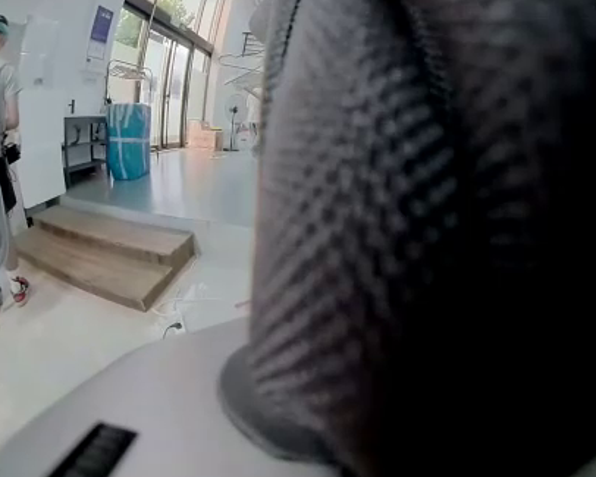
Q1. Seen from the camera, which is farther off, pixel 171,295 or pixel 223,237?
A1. My answer is pixel 223,237.

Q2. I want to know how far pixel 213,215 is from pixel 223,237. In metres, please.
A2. They're about 0.25 m apart.

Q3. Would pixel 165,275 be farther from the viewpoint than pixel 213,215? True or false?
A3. False.

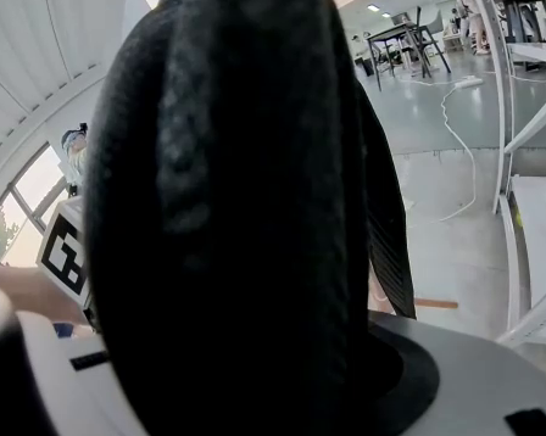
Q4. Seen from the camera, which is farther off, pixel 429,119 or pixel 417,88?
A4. My answer is pixel 417,88.

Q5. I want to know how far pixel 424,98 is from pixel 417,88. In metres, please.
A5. They're about 0.48 m apart.

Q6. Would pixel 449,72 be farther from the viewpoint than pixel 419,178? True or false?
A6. True.

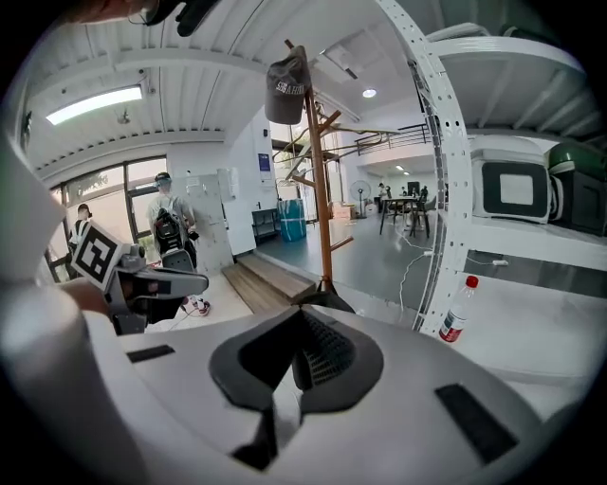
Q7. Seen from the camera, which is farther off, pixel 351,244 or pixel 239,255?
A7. My answer is pixel 239,255.

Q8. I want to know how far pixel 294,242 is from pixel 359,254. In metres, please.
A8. They're about 1.42 m apart.

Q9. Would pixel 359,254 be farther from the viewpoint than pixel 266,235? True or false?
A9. False.

